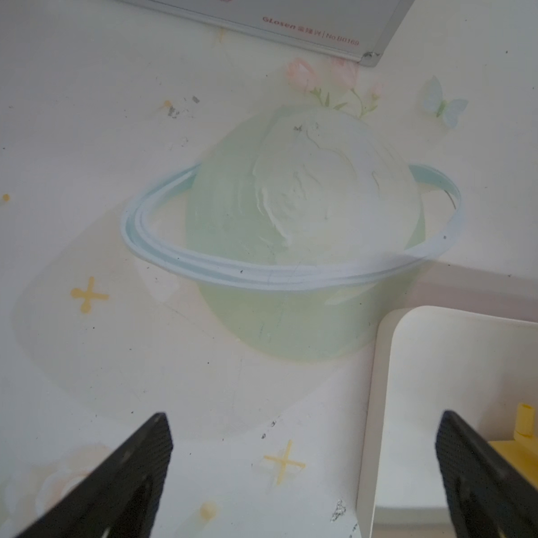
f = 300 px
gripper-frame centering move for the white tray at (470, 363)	Right 5.6 inches and down 4.2 inches
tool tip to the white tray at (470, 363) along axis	5.3 inches
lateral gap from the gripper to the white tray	Right 5.6 inches
